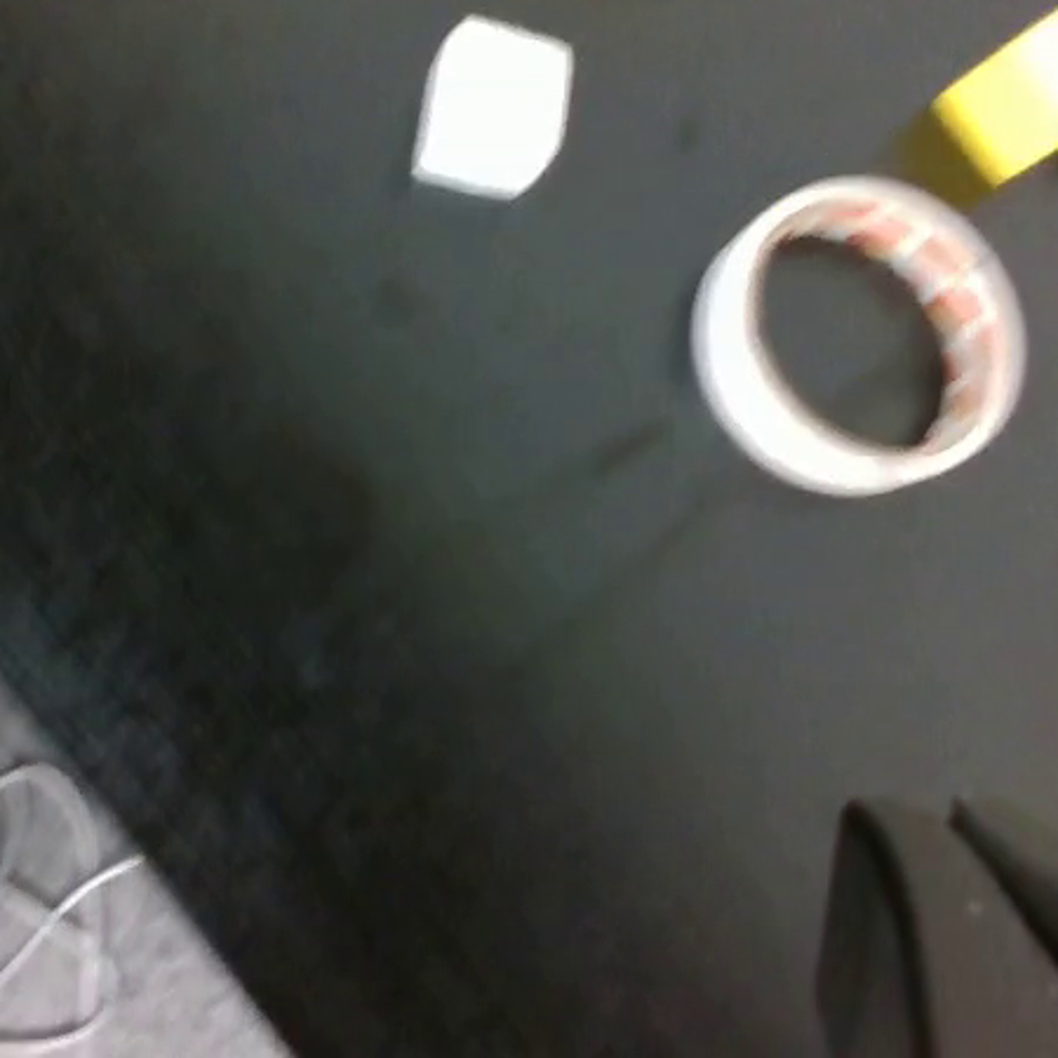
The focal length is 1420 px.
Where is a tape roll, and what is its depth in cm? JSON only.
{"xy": [889, 222], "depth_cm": 44.0}
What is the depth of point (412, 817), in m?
0.376
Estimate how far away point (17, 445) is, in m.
0.371
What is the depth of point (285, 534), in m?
0.383
